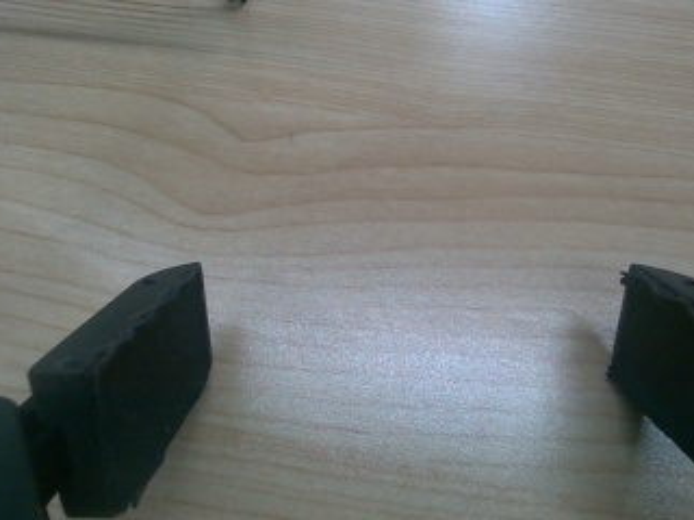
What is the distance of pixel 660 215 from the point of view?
11.4 cm

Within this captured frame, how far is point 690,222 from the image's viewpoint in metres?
0.113

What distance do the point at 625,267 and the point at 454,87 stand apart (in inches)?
2.73

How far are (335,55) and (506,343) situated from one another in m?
0.101

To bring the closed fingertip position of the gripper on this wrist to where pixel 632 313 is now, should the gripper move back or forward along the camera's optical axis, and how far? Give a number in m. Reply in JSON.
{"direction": "back", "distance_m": 0.033}

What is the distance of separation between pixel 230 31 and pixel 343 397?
12.2 cm

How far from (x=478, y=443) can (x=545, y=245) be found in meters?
0.050

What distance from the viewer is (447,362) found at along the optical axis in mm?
100

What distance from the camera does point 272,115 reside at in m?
0.135

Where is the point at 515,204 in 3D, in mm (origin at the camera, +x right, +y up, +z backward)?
(43, 14, -118)

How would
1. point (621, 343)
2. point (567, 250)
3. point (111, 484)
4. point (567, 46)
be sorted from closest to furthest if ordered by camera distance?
point (111, 484) → point (621, 343) → point (567, 250) → point (567, 46)

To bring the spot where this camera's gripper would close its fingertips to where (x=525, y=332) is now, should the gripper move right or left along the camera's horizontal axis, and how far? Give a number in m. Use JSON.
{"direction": "right", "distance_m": 0.025}

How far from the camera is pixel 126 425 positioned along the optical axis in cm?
6.4

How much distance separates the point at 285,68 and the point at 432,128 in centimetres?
5.0

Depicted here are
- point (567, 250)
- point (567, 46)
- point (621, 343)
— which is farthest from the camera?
point (567, 46)

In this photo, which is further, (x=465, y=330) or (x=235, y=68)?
(x=235, y=68)

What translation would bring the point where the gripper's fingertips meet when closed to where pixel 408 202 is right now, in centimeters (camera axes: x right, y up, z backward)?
(0.1, 2.1, -0.8)

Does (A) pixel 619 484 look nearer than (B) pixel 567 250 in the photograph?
Yes

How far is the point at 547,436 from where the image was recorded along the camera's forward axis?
9.2 cm

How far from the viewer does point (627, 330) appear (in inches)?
3.18

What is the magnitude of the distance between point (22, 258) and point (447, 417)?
4.17 inches

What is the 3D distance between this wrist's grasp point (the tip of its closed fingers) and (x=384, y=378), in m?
0.023

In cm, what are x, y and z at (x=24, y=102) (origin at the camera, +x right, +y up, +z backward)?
(-9.4, 4.6, -14.2)

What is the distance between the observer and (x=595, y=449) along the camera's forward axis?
90mm

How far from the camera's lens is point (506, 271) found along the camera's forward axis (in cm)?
10.9

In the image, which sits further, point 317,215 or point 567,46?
point 567,46

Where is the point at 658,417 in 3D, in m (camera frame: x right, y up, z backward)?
(0.053, -0.027, -0.077)
